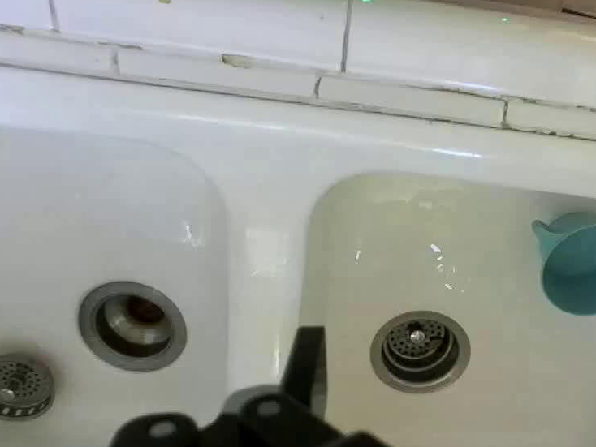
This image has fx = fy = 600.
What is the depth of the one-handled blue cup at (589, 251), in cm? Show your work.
Actual size ≈ 10.0 cm
Endpoints: (586, 212), (594, 314)
Size in pixels = √((594 − 586)² + (314 − 212)²) = 102 px
Distance from the camera = focal length × actual size ÷ size in pixels = 600 × 10.0 ÷ 102 = 58.8 cm
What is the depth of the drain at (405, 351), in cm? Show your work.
Actual size ≈ 11.1 cm
Endpoints: (370, 351), (468, 351)
Size in pixels = 468 − 370 = 98 px
Distance from the camera = focal length × actual size ÷ size in pixels = 600 × 11.1 ÷ 98 = 68.0 cm
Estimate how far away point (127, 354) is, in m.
0.692
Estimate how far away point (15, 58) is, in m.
0.335
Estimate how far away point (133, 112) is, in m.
0.351
